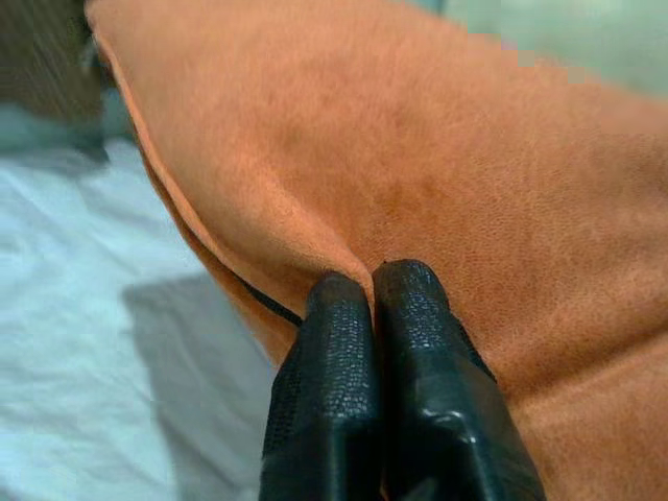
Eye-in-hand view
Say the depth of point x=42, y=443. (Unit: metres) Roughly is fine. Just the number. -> 0.34
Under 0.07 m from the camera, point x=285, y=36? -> No.
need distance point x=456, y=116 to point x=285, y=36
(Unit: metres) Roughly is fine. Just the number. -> 0.07
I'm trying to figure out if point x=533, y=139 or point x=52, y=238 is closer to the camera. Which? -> point x=533, y=139
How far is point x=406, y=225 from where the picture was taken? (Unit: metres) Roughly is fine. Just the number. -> 0.11
